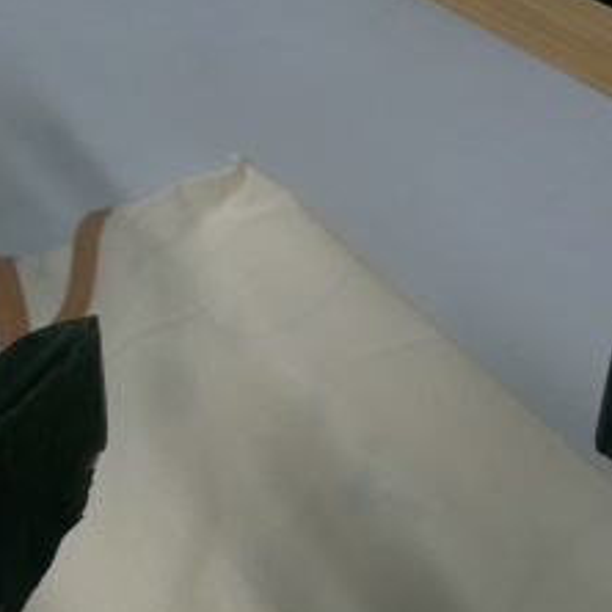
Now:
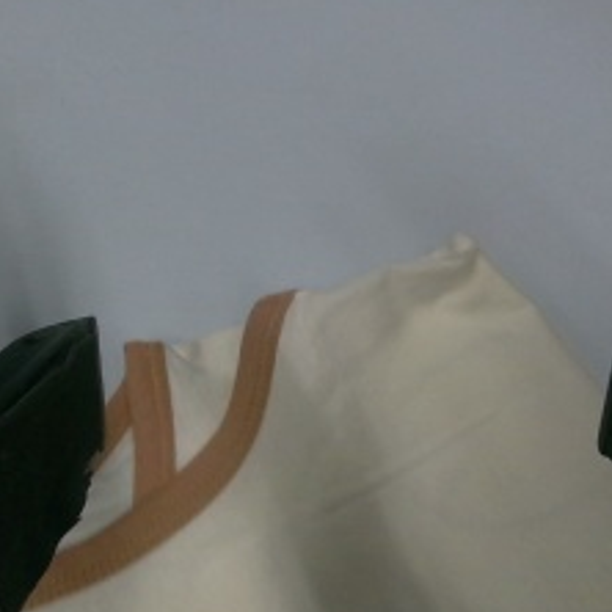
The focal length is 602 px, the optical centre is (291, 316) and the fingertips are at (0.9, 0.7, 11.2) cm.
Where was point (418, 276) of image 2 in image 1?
[202, 182]
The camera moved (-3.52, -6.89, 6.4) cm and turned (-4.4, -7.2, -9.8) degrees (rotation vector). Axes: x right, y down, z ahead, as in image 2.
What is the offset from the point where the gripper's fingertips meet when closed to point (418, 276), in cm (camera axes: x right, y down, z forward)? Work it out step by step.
In image 1: (202, 182)
Lens distortion: small
Corrected for the turn = (202, 182) rotated by (4.4, 7.2, 9.8) degrees = (305, 127)
Parallax in y = 127 − 276 = -149 px
Pixels from centre = 127 − 316 = -189 px
Depth = (focal length × move down − pixels from centre × move ahead) / parallax = (602 × (-6.89) − (-189) × 6.4) / (-149) = (-4147.78 − (-1209.6)) / (-149) = -2938.18 / (-149) = 19.7 cm
Right of the camera = (x − centre x) × depth / focal length = (418 − 291) × 19.7 / 602 = 4.2 cm
Down from the camera = (y − centre y) × depth / focal length = (276 − 316) × 19.7 / 602 = -1.3 cm
From the fingertips = (right, down, depth) − fingertips = (4.2, -1.3, 19.7) − (0.9, 0.7, 11.2) = (3.3, -2.0, 8.5) cm
Would closing now pinch that exact spot? no
